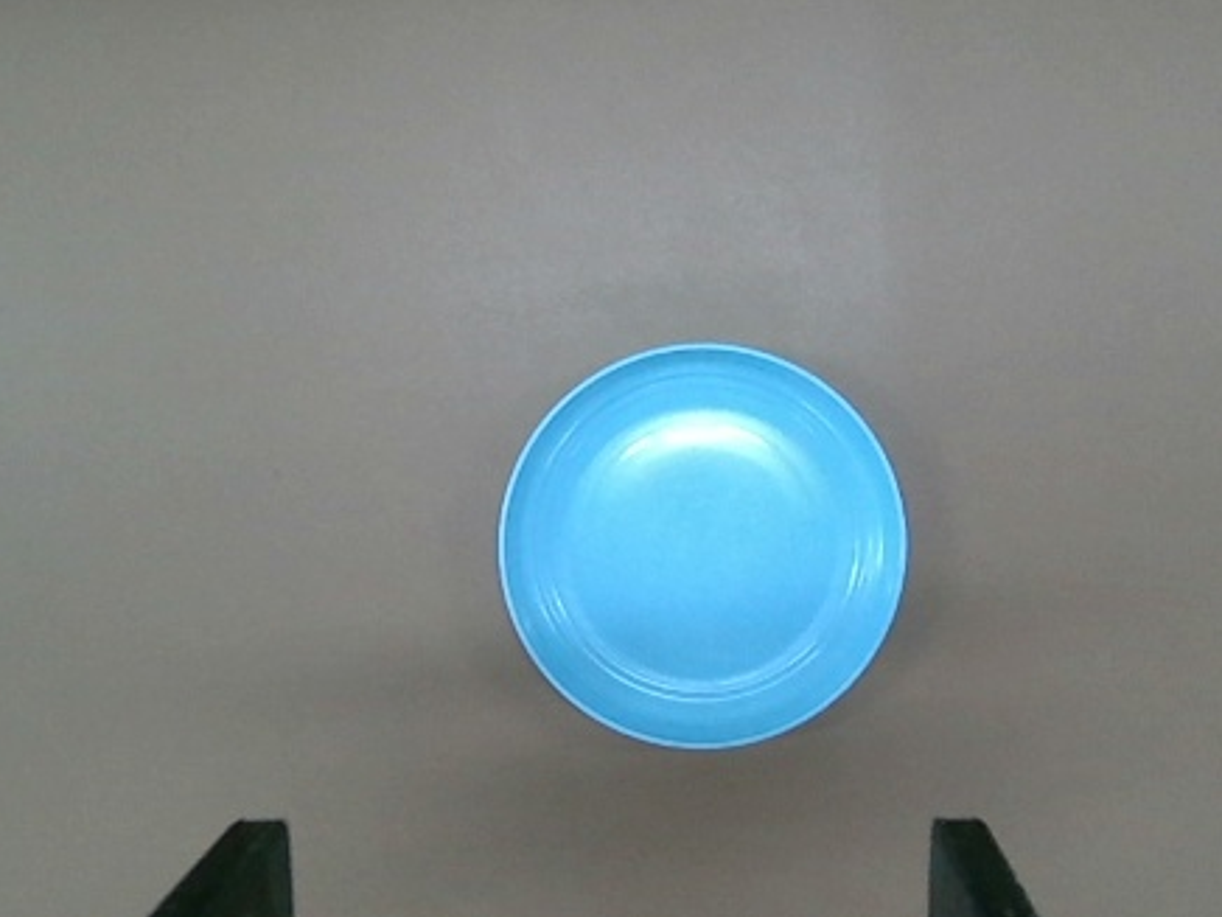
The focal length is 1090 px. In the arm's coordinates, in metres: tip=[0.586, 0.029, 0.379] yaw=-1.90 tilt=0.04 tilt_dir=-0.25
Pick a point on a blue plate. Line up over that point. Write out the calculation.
Blue plate: at (702, 525)
Spot straight below the gripper: (665, 522)
Offset right in the picture: about 0.018 m
Offset up in the picture: about -0.002 m
Picture right, in the arm's axes = (cos(yaw), sin(yaw)) = (cos(-1.90), sin(-1.90)) = (-0.323, -0.946)
Picture up, in the arm's axes = (-sin(yaw), cos(yaw)) = (0.946, -0.323)
Move = offset right * picture right + offset up * picture up = 0.018 * (-0.323, -0.946) + (-0.002) * (0.946, -0.323) = (-0.008, -0.016) m
Target = tip + move = (0.586, 0.029) + (-0.008, -0.016) = (0.578, 0.013) m
Distance to move = sqrt((-0.008)^2 + (-0.016)^2) = 0.018 m
Already lined up (within 0.02 m)? 0.018 < 0.02, so yes
